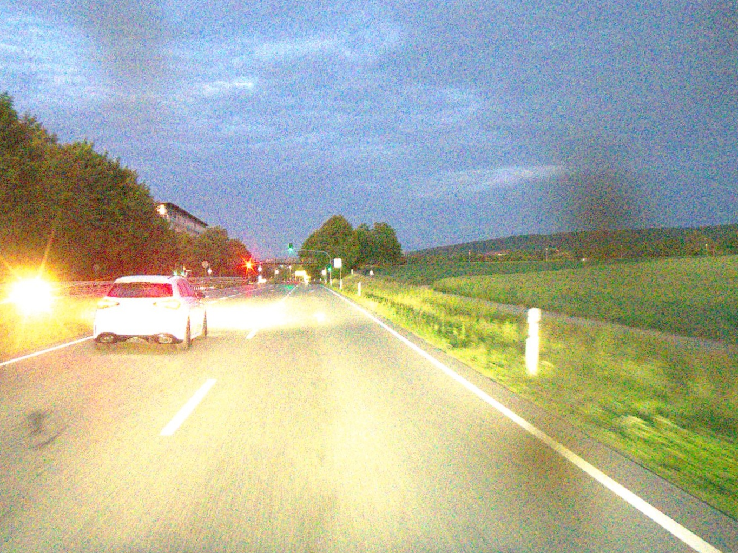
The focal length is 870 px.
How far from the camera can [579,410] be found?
10542mm

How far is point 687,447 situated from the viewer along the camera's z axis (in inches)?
292

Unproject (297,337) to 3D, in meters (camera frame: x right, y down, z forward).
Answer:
(-1.66, 1.35, 20.20)

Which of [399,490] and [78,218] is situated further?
[78,218]

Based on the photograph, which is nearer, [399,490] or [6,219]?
[399,490]

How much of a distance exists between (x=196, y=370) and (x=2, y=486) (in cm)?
721

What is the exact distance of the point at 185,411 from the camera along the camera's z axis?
939 cm

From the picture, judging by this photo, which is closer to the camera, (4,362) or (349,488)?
(349,488)

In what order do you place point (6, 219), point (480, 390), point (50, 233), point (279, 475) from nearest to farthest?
point (279, 475) < point (480, 390) < point (6, 219) < point (50, 233)

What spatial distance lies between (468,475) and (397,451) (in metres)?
1.01

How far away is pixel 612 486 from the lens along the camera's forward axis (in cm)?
644

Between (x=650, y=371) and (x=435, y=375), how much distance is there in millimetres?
3522

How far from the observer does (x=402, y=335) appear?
68.7ft

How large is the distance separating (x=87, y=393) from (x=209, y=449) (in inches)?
148

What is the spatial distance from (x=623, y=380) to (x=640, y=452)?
6554mm

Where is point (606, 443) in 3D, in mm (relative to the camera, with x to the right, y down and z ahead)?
(2154, 1450, 8107)

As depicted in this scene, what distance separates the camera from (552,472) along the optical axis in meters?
6.85

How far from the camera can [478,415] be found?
9.48m

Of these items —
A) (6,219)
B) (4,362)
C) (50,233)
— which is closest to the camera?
(4,362)

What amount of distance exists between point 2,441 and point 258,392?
384cm

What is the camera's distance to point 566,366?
14.7 m

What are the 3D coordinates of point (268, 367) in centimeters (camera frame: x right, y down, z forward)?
(-162, 140, 1401)

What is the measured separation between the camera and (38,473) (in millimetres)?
6419
